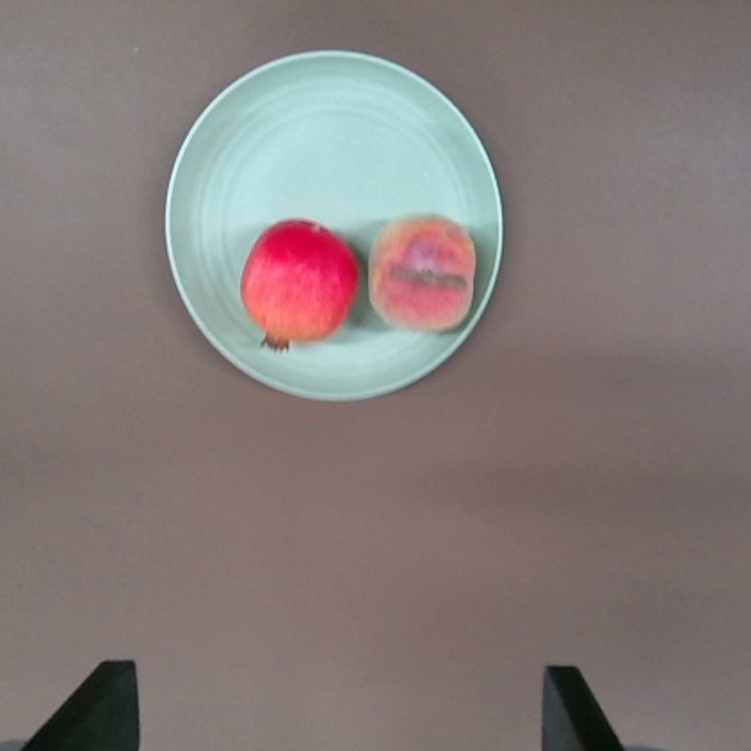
In the left-right direction, the peach at pixel <420, 262> is displaced from the claw by 3.1 centimeters right.
The side of the gripper that the green plate at pixel <342, 141> is on is the left.
In the wrist camera view, aligning the jaws with the pomegranate at pixel <299, 274> takes a move of 4.4 centimeters left and 12.4 centimeters up.
In the end effector frame, the vertical misalignment between the approach axis and the peach at pixel <420, 262> is 13.3 centimeters up.
The forward distance from the fingertips along the gripper's axis to the pomegranate at pixel <299, 274> is 27.7 centimeters.
